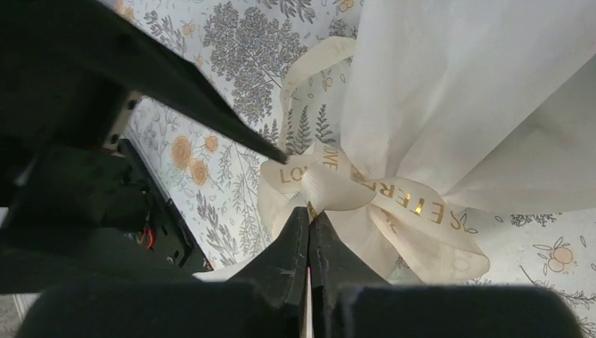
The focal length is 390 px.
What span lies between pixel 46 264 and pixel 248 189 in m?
0.245

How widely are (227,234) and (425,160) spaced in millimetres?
257

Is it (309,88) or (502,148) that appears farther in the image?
(309,88)

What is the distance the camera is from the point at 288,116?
35.5 cm

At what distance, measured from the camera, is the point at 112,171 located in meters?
0.200

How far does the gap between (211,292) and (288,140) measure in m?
0.326

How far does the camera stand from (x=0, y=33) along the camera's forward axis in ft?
0.421

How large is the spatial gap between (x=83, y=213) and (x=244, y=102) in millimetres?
222

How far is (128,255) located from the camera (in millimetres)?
182

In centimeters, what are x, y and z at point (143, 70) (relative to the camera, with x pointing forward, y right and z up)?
(14.6, -5.8, 3.7)

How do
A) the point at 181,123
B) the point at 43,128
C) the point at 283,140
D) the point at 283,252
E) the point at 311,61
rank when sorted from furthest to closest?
the point at 181,123 → the point at 283,140 → the point at 311,61 → the point at 43,128 → the point at 283,252

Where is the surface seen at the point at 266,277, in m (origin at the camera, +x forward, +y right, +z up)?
(0.081, -0.006, -0.023)

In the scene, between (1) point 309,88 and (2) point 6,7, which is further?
(1) point 309,88

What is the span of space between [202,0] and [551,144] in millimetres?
384

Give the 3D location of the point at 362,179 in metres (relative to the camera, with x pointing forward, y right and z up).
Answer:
(0.230, 0.039, -0.006)

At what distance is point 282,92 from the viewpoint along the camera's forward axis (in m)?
0.349

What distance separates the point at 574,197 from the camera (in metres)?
0.175

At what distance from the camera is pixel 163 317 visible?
0.032 metres

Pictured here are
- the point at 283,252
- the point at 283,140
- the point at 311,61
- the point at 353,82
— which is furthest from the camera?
the point at 283,140

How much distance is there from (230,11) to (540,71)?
0.322m

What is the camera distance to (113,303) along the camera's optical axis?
0.109 feet

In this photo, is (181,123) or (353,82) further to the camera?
(181,123)

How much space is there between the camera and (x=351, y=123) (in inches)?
8.81
